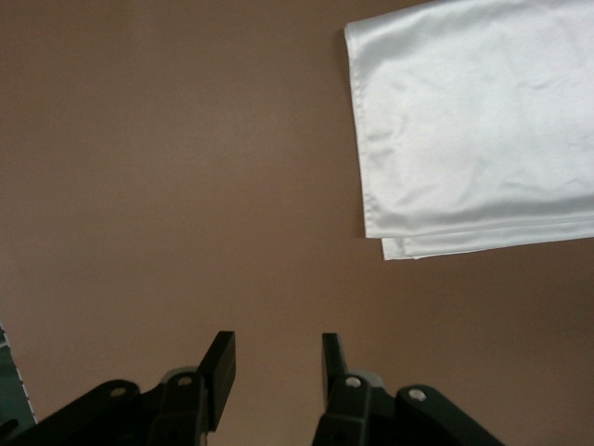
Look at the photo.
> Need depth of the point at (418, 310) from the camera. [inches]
23.4 in
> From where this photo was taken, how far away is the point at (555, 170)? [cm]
51.2 cm
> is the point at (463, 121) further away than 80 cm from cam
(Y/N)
N
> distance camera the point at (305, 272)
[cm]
60.5 cm
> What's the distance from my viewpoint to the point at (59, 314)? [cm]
69.3 cm
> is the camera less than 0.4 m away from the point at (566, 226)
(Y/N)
N
